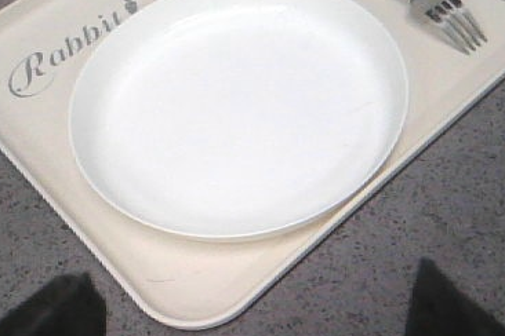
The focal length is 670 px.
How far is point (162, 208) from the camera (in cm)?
34.4
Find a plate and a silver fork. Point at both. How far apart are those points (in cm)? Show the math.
Plate: at (242, 105), depth: about 37.9 cm
Silver fork: at (438, 4), depth: about 39.1 cm
Gap across the image: about 12.7 cm
Depth gap = 39.1 - 37.9 = 1.2 cm
Total distance = sqrt(gap across the image^2 + depth gap^2) = sqrt(12.7^2 + 1.2^2) = 12.8 cm
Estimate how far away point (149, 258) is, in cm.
33.3
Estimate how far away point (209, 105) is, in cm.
38.2
